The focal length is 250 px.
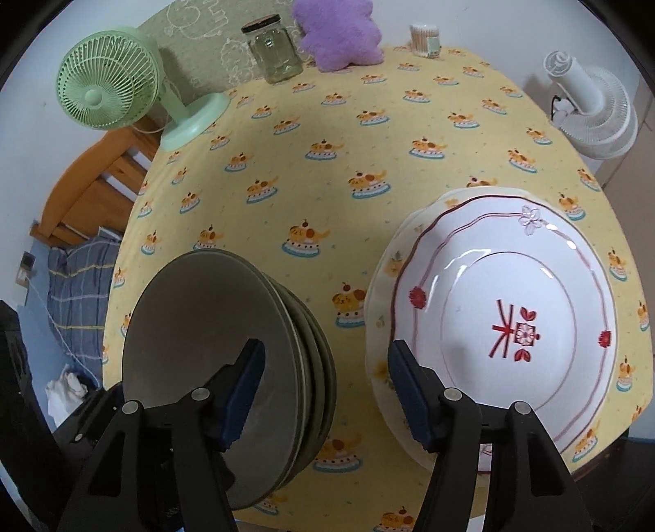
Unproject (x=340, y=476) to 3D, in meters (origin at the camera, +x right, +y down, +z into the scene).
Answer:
(0.011, 0.147, 0.148)

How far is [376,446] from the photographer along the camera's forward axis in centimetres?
15.2

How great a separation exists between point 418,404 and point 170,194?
39.8 cm

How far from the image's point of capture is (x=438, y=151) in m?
0.222

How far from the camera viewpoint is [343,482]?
146 mm

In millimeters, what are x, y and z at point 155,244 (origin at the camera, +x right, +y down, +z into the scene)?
(-230, -48, 284)

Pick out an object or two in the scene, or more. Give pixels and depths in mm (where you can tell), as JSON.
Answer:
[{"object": "white fan", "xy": [593, 110]}, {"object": "purple plush toy", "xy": [339, 32]}, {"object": "cotton-swab box", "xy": [425, 39]}, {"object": "glass jar", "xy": [274, 53]}, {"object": "green fan", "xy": [110, 85]}, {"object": "yellow tablecloth", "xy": [327, 135], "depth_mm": 268}]

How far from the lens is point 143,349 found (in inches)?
4.84

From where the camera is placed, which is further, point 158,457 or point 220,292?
point 220,292

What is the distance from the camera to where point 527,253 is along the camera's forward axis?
0.140 metres

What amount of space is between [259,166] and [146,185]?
259 mm

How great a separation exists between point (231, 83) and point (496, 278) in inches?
24.09

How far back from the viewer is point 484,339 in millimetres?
137

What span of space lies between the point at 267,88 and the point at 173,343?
45.9 cm

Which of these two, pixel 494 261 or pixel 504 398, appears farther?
pixel 494 261

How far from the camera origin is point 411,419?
0.260 ft

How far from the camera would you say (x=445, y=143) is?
0.224 meters

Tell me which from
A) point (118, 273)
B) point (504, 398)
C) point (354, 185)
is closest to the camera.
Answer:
point (504, 398)
